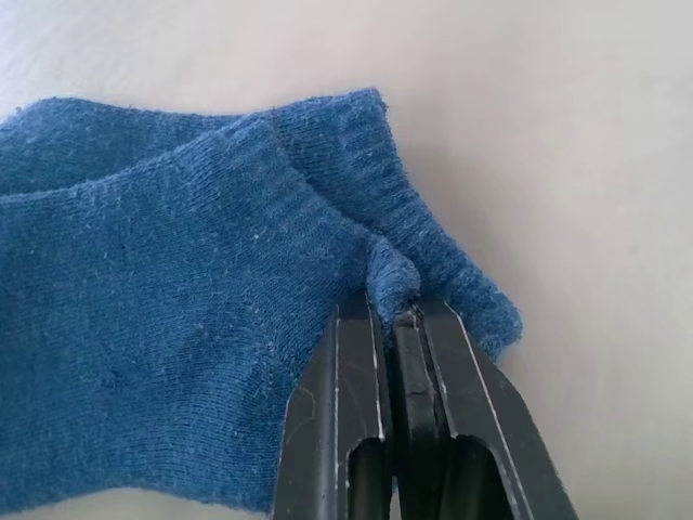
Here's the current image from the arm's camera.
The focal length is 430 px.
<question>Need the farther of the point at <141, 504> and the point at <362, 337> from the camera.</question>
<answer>The point at <141, 504></answer>
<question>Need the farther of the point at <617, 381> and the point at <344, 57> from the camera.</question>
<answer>The point at <344, 57></answer>
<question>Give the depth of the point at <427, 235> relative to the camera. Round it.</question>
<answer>9 cm</answer>
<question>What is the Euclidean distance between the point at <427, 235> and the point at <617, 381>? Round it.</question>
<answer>6 cm</answer>
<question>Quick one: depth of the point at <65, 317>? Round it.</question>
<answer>10 cm</answer>
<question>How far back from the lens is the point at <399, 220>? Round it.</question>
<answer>10 cm</answer>
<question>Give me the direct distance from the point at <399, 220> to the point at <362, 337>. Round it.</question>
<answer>3 cm</answer>
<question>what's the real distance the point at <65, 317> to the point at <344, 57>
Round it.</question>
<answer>10 cm</answer>
